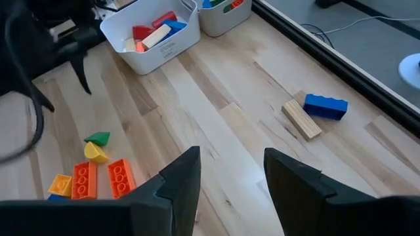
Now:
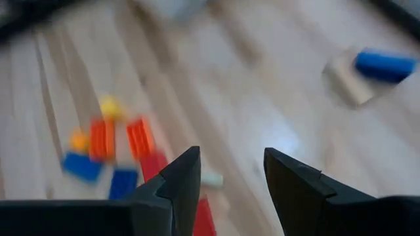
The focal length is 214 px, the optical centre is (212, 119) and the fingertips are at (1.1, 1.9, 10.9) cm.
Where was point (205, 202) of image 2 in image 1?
out of view
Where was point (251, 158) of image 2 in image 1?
[221, 191]
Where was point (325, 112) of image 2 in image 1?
[284, 145]
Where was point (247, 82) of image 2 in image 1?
[217, 122]
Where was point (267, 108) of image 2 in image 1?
[235, 144]
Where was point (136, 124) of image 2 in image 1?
[118, 163]
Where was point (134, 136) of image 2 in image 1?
[115, 175]
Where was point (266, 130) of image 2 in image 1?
[234, 164]
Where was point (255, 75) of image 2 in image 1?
[224, 116]
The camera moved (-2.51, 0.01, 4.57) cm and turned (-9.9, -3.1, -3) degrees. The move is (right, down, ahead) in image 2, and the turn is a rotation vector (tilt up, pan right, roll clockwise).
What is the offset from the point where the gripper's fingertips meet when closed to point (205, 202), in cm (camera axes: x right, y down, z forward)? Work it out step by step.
Match in image 1: out of view, so can't triangulate
Estimated depth ≈ 28.5 cm
Right of the camera = (x − centre x) × depth / focal length = (205 − 212) × 28.5 / 214 = -0.9 cm
Down from the camera = (y − centre y) × depth / focal length = (202 − 119) × 28.5 / 214 = 11.1 cm
Offset = (right, down, depth) − fingertips = (-0.9, 11.1, 28.5) − (1.1, 1.9, 10.9) = (-2.0, 9.2, 17.6) cm
If I closed now, would that point be between the fingertips? no
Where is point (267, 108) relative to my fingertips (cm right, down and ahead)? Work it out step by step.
Match in image 1: (235, 144)
Lens distortion: small
Corrected for the turn = (235, 144) rotated by (9.9, 3.1, 3) degrees = (246, 108)
Parallax in x = 246 − 267 = -21 px
Pixels from centre = 246 − 212 = 34 px
Depth = (focal length × move right − pixels from centre × move ahead) / parallax = (214 × (-2.51) − 34 × 4.57) / (-21) = (-537.14 − 155.38) / (-21) = -692.52 / (-21) = 33.0 cm
Right of the camera = (x − centre x) × depth / focal length = (267 − 212) × 33.0 / 214 = 8.5 cm
Down from the camera = (y − centre y) × depth / focal length = (108 − 119) × 33.0 / 214 = -1.7 cm
Offset = (right, down, depth) − fingertips = (8.5, -1.7, 33.0) − (1.1, 1.9, 10.9) = (7.4, -3.6, 22.1) cm
If I closed now, would that point be between the fingertips? no
